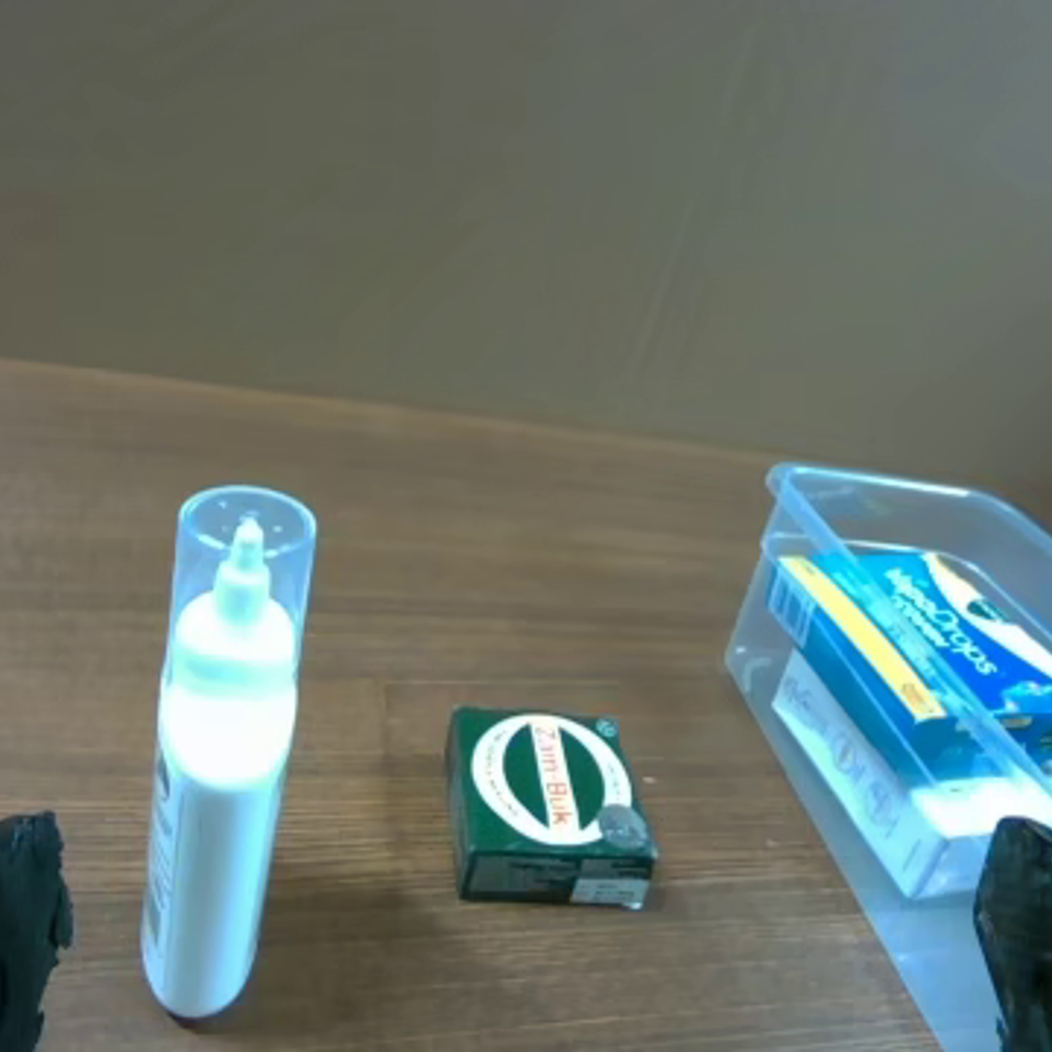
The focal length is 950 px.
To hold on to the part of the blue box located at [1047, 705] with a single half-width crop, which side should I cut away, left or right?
left

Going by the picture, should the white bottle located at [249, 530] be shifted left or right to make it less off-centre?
right

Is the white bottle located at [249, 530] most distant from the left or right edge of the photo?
right

